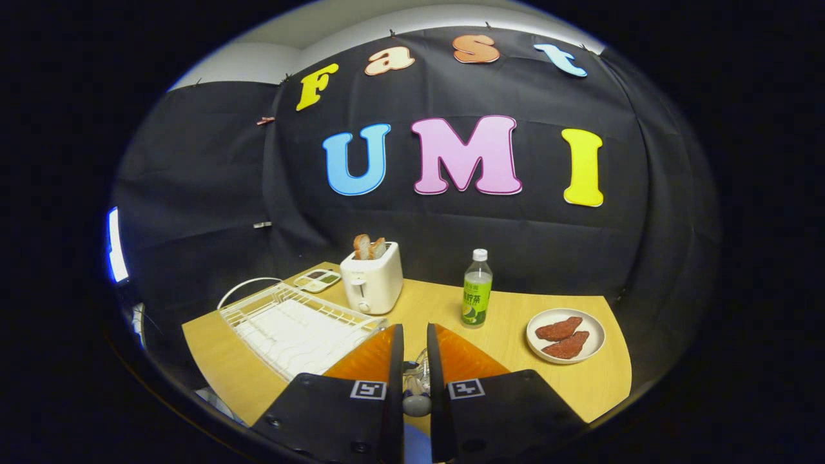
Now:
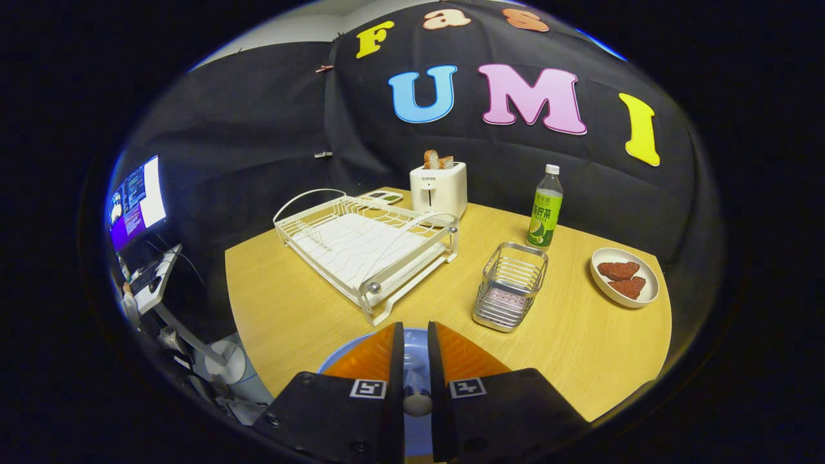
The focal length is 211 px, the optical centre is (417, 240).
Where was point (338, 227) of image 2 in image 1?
[279, 316]
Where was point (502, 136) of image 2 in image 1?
[434, 206]
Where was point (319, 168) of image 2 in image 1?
[260, 238]
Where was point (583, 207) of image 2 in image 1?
[520, 266]
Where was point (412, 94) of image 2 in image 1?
[345, 161]
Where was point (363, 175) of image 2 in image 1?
[303, 246]
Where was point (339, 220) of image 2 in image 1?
[279, 307]
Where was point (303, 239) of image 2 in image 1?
[248, 329]
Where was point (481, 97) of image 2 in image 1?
[414, 162]
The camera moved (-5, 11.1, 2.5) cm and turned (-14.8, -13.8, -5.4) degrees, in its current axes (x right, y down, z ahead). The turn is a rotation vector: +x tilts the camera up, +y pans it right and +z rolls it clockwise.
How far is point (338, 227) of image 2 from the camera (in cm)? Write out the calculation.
In image 1: (279, 316)
Lens distortion: too large to triangulate
Depth by eye ~ 55.6 cm
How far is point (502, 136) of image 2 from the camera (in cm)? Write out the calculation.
In image 1: (434, 206)
Lens distortion: too large to triangulate
Depth by eye ~ 56.4 cm
